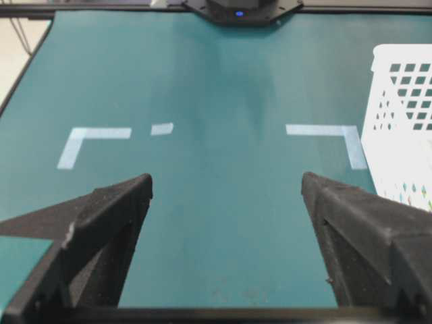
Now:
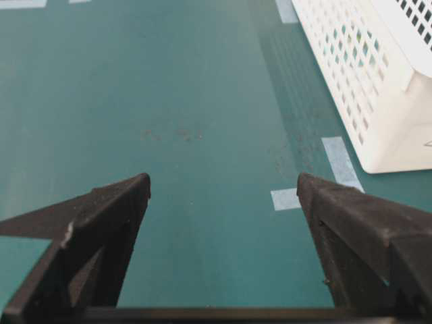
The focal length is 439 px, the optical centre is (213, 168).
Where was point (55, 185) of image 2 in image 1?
out of view
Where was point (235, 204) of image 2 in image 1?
out of view
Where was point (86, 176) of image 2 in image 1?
out of view
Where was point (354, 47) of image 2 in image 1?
hidden
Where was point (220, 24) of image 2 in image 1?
[290, 167]
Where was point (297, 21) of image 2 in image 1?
[366, 168]
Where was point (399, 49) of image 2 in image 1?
out of view
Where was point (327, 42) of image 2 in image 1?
hidden
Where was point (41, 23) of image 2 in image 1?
[125, 158]
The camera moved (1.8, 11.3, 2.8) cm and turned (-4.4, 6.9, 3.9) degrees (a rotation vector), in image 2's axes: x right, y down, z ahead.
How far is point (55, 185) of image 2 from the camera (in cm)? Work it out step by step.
In image 1: out of view, so can't triangulate
Depth ≈ 33.4 cm
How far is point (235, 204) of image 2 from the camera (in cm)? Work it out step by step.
In image 1: out of view, so can't triangulate
Depth ≈ 33.0 cm
